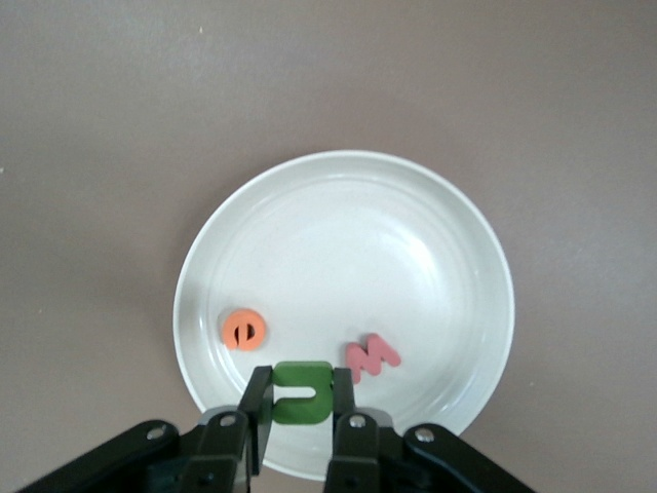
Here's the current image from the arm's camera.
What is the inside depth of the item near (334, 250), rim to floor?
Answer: 2.2 centimeters
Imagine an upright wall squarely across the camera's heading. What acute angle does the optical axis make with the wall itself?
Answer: 8°
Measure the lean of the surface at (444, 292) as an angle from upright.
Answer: 76°
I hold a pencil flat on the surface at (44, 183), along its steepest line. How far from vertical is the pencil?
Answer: 90°
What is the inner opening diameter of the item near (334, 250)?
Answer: 18.5 centimeters
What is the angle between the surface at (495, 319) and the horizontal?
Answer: 40°
